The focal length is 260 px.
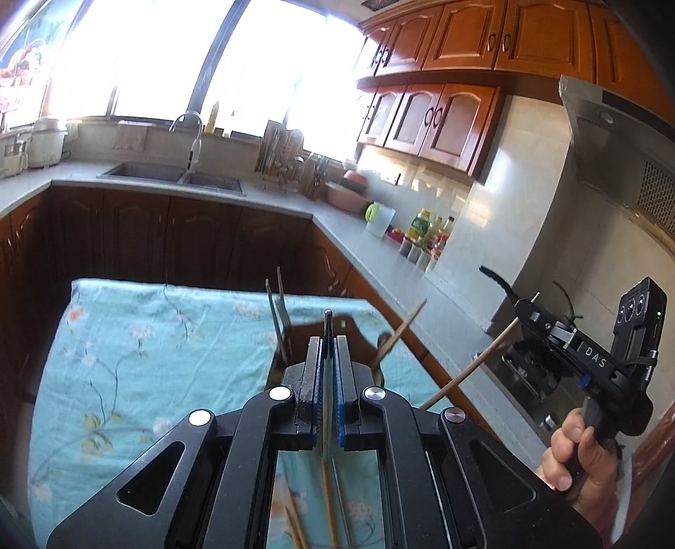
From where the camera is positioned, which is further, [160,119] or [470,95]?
[160,119]

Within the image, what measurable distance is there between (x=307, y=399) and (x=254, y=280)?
1368 mm

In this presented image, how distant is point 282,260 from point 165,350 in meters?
1.04

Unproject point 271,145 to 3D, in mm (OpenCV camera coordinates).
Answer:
(-314, -773, 1375)

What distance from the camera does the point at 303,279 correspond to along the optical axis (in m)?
1.33

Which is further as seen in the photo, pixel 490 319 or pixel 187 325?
pixel 490 319

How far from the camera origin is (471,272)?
0.86 m

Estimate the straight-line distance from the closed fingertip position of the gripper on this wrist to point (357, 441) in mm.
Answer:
63

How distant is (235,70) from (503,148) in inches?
66.90

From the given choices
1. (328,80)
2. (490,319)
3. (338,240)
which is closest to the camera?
(490,319)

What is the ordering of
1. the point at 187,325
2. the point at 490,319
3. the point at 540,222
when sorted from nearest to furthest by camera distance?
the point at 187,325 < the point at 540,222 < the point at 490,319

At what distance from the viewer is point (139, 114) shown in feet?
3.88

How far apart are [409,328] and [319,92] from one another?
180.4 centimetres

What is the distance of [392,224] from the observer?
158.6cm

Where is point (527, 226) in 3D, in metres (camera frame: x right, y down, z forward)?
(0.671, -0.169, 0.656)

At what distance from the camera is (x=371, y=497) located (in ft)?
0.89

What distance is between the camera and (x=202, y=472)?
0.05m

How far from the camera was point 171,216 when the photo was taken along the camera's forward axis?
1.04m

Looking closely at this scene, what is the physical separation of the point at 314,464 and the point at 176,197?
1147 millimetres

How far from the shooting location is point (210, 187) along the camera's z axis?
1.17 m

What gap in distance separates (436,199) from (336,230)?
1.996ft

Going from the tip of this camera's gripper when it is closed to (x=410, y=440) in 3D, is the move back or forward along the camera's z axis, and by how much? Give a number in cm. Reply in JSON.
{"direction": "back", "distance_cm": 7.0}

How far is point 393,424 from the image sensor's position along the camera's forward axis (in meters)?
0.07

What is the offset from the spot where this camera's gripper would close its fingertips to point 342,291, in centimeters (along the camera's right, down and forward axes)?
(6.8, 2.0, 88.5)

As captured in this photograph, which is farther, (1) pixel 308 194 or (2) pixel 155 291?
(1) pixel 308 194

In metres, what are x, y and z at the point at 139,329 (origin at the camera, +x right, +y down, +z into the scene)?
(-0.343, 0.096, 0.388)

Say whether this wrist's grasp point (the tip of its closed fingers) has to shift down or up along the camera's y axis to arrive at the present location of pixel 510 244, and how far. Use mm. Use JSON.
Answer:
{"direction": "up", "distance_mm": 146}
